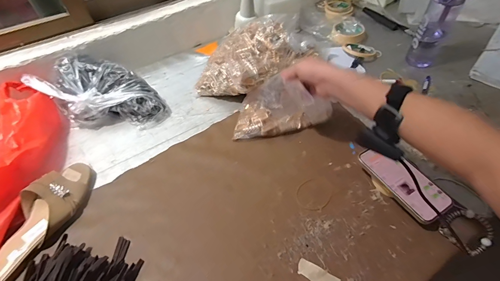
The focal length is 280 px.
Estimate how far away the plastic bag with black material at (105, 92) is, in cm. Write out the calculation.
Edge pixels: (21, 77), (171, 112)
Real size ~ 35.8 cm
Size in pixels = sqrt((171 - 21)**2 + (112 - 77)**2) = 154 px
Distance from the camera = focal length * real size / size in pixels = 280 * 35.8 / 154 = 65.1 cm
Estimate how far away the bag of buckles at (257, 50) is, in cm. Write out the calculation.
Edge pixels: (197, 92), (304, 35)
Real size ~ 29.6 cm
Size in pixels = sqrt((304 - 197)**2 + (92 - 35)**2) = 121 px
Distance from the camera = focal length * real size / size in pixels = 280 * 29.6 / 121 = 68.5 cm
